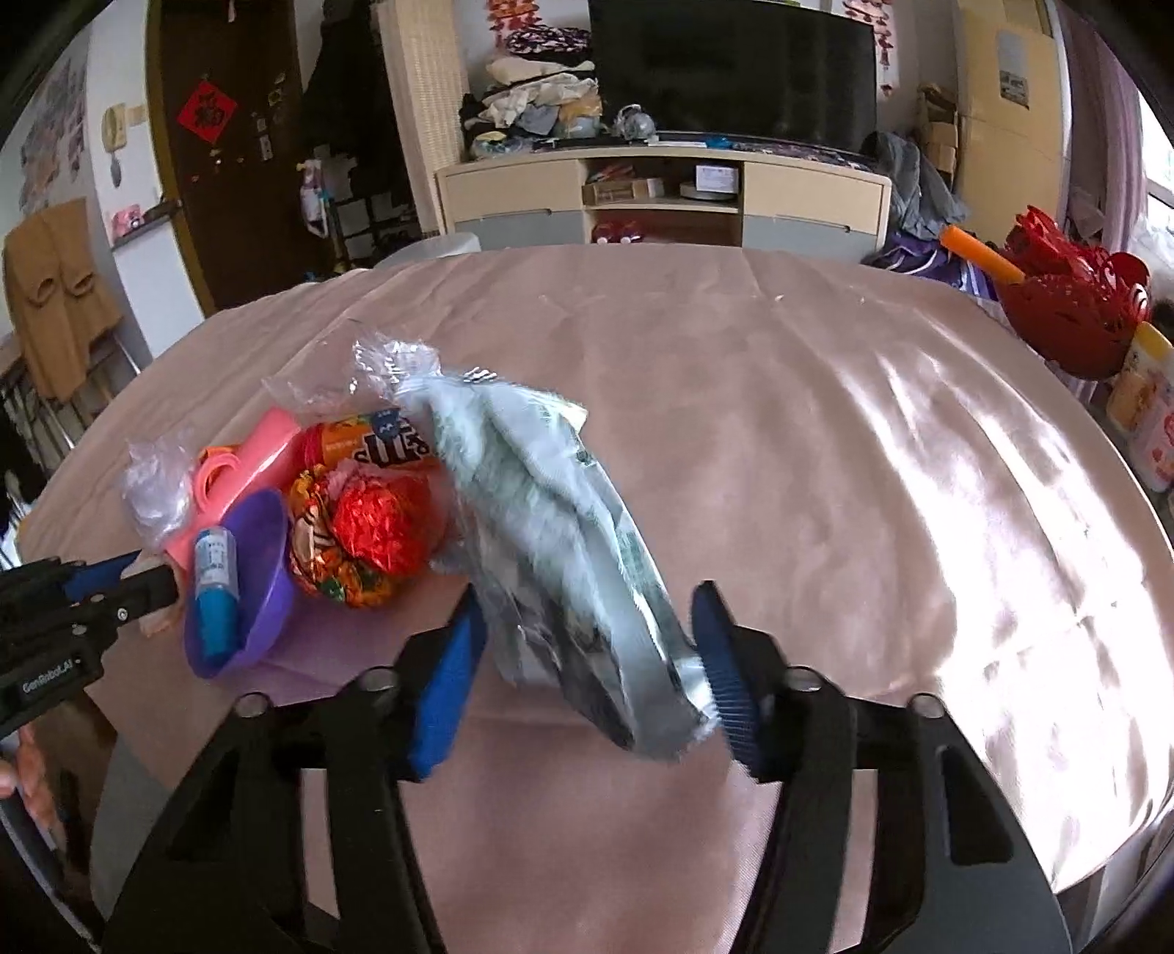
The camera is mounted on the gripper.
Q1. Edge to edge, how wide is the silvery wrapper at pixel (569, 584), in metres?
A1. 0.043 m.

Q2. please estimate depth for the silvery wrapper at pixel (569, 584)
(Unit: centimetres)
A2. 9.7 cm.

